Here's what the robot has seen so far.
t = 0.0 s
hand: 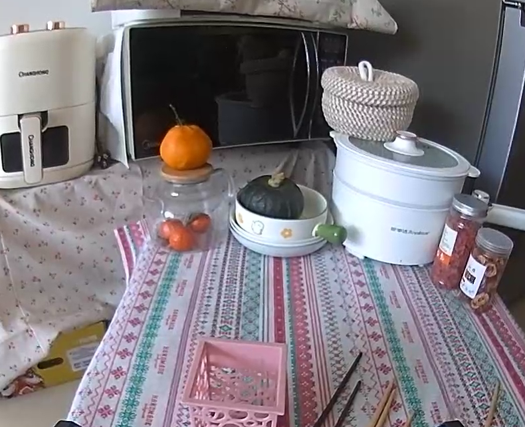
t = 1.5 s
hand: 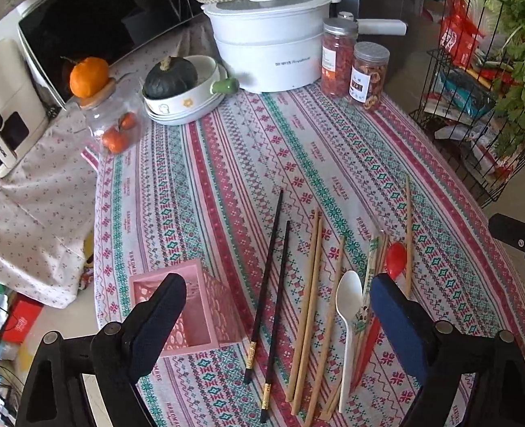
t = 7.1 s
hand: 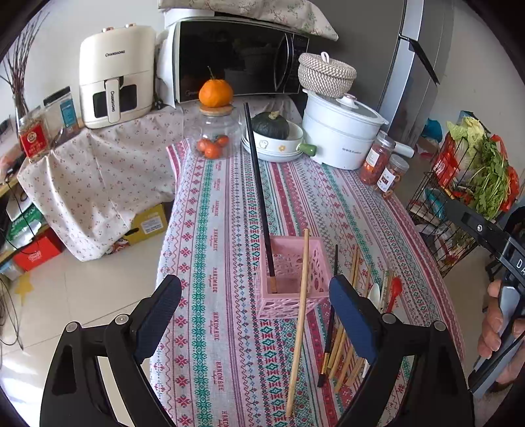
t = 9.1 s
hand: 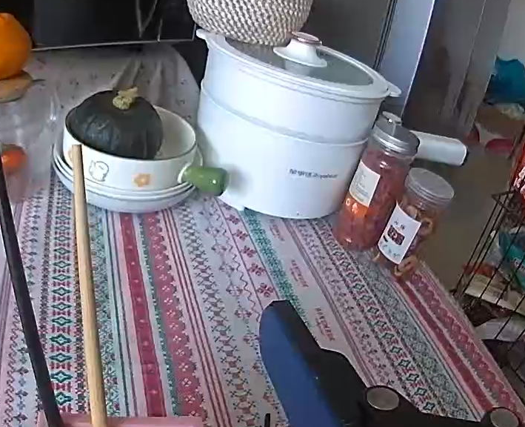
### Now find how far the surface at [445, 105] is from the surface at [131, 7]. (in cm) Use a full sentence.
The Euclidean distance from the surface at [131, 7] to the surface at [445, 105] measures 73.3 cm.

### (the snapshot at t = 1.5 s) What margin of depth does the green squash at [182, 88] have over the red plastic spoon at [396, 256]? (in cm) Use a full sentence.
The difference in camera distance, the green squash at [182, 88] minus the red plastic spoon at [396, 256], is 11.1 cm.

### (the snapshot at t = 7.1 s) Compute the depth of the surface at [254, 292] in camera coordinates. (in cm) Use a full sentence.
The camera sees the surface at [254, 292] at a depth of 28.6 cm.

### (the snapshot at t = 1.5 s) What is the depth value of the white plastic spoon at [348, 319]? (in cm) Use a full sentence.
Looking through the camera, the white plastic spoon at [348, 319] is about 24.5 cm away.

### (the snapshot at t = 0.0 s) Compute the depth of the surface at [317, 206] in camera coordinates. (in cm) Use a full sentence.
The surface at [317, 206] sits 68.8 cm from the camera.

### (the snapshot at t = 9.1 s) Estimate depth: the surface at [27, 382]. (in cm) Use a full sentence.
From where the picture was taken, the surface at [27, 382] is about 28.0 cm away.

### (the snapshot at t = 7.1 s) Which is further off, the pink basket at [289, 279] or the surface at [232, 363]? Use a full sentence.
For the pink basket at [289, 279] versus the surface at [232, 363], the deeper object is the pink basket at [289, 279].

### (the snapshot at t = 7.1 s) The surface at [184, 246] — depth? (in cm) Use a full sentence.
The distance between the lens and the surface at [184, 246] is 31.9 cm.

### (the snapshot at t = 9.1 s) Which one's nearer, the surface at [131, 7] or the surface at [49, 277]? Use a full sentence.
Between the surface at [131, 7] and the surface at [49, 277], the lens is nearest to the surface at [49, 277].

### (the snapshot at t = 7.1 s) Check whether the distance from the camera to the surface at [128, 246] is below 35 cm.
Nope.

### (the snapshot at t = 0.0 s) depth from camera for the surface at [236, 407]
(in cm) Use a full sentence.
Measured from the camera, the surface at [236, 407] is 27.1 cm away.

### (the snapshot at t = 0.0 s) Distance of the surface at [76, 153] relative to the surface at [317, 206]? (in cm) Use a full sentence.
The direct distance between the surface at [317, 206] and the surface at [76, 153] works out to 45.4 cm.

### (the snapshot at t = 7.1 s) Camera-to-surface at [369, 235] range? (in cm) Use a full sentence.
In camera coordinates, the surface at [369, 235] has a depth of 38.8 cm.

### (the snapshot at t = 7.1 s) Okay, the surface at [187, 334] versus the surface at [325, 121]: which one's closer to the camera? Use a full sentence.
Checking the surface at [187, 334] against the surface at [325, 121], the one with less depth is the surface at [187, 334].

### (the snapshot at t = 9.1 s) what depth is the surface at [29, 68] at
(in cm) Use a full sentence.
The distance between the lens and the surface at [29, 68] is 55.7 cm.

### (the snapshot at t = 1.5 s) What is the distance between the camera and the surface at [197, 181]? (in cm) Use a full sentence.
Seen from the camera, the surface at [197, 181] lies at a depth of 37.1 cm.

